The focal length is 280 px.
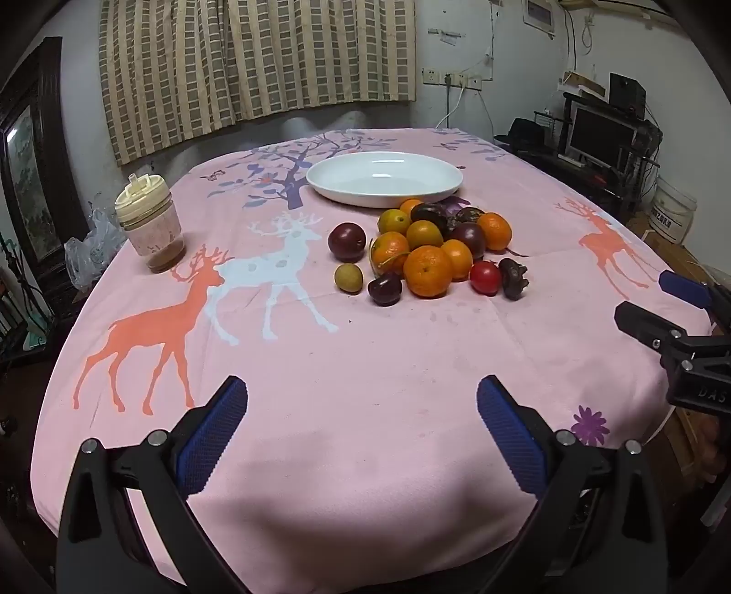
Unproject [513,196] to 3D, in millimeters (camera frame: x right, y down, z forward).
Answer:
(264, -182, 414)

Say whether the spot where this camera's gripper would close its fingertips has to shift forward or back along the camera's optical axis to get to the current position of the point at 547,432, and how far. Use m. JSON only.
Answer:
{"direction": "back", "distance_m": 0.065}

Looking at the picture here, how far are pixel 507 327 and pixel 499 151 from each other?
618 millimetres

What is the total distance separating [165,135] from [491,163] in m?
1.283

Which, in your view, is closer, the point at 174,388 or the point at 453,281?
the point at 174,388

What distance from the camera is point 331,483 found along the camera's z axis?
0.455ft

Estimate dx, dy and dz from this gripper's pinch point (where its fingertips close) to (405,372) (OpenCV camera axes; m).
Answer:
(0.031, 0.016, 0.063)

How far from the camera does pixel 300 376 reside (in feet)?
0.646

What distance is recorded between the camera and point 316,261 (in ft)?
0.987

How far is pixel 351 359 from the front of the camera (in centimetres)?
20.6

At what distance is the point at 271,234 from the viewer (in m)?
0.351

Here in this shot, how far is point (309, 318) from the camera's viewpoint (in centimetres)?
23.9

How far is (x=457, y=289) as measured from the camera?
9.88 inches

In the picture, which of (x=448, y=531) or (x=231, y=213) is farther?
(x=231, y=213)

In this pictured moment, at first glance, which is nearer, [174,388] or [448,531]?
[448,531]

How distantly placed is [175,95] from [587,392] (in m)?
1.502

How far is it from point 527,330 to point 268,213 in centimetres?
37.7

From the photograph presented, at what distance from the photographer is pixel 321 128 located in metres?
1.110

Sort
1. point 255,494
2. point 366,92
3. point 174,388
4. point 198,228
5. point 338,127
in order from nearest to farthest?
1. point 255,494
2. point 174,388
3. point 198,228
4. point 366,92
5. point 338,127

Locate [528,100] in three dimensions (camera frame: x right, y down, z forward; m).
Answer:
(0.960, -1.153, 1.091)

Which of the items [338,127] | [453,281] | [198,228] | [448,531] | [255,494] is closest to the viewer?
[448,531]

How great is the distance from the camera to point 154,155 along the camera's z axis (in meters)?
0.940

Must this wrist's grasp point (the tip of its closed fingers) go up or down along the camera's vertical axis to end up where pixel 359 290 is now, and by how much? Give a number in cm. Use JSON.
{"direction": "up", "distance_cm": 4.4}

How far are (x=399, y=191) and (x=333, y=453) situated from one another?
38.5cm

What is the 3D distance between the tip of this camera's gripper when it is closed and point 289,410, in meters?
0.078

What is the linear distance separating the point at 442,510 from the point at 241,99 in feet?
4.120

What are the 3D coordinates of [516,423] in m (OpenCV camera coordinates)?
(0.050, 0.039, 0.075)
